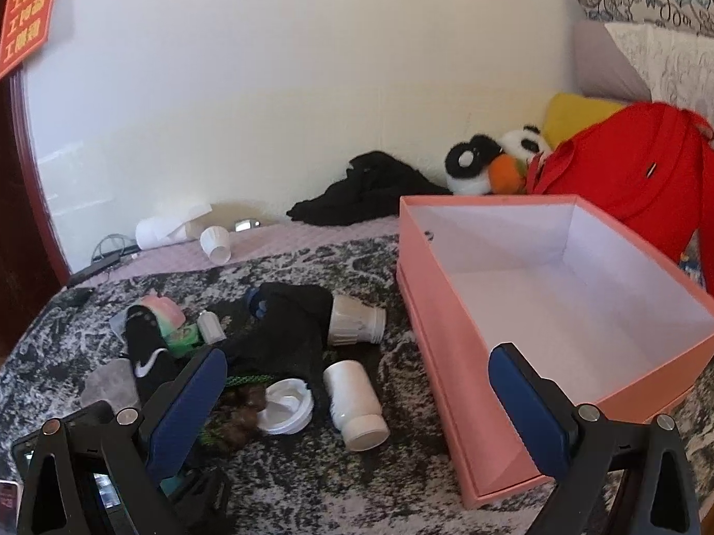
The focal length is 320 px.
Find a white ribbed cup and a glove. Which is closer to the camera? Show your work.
White ribbed cup: at (355, 320), depth ≈ 34.4 cm
Glove: at (150, 361), depth ≈ 26.5 cm
Compare the depths: 26.5 < 34.4
Closer to the camera: glove
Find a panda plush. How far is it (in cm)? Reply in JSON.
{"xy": [489, 159], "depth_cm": 60.3}
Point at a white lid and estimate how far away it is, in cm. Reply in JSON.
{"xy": [285, 405], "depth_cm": 26.0}
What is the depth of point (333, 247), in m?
0.56
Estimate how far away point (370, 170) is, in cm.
71.2
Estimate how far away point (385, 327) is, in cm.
38.7
